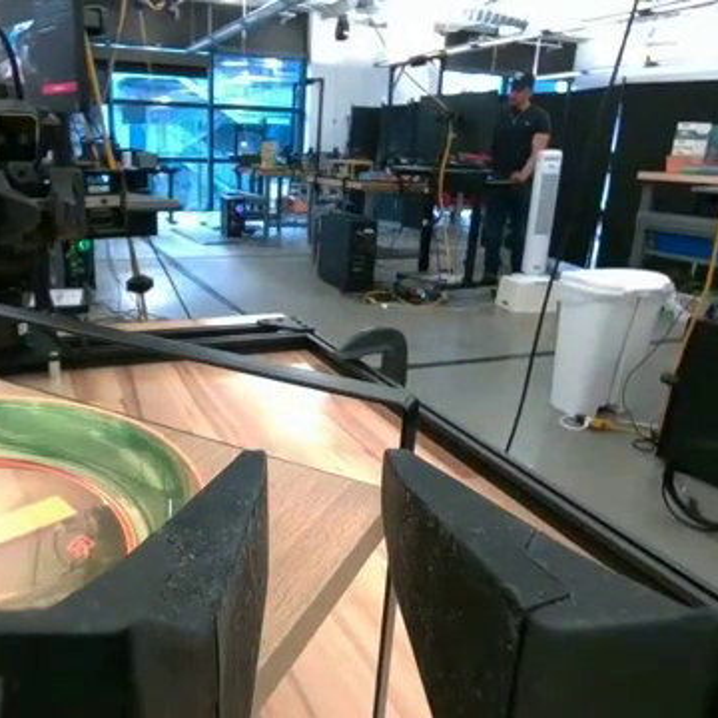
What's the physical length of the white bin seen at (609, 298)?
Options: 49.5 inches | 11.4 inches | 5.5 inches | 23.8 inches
23.8 inches
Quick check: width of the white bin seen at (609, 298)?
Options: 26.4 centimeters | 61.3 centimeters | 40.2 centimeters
40.2 centimeters
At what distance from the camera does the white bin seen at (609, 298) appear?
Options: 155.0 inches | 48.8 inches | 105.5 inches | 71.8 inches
105.5 inches
